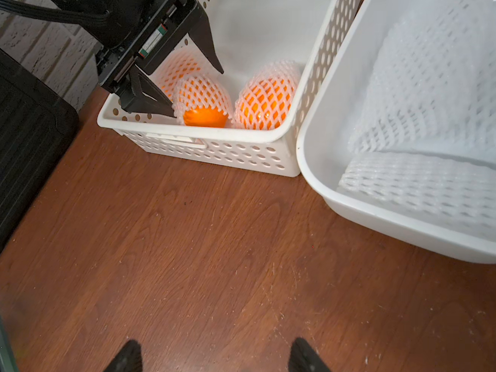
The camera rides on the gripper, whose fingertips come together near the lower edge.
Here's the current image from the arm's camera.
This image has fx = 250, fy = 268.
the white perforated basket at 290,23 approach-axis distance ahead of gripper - 33.1 cm
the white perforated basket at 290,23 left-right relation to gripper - right
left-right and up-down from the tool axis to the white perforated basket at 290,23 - right 9.3 cm, up 14.2 cm
